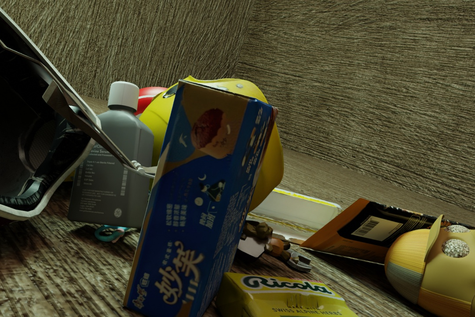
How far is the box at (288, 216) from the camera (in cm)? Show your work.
Edge pixels: (247, 219), (340, 208)
Physical size ≈ 16.4 cm
Apparent size = √((340 − 247)² + (219 − 208)²) = 94 px
Focal length ≈ 400 px
Distance from the camera = focal length × physical size / apparent size = 400 × 16.4 / 94 = 69.8 cm
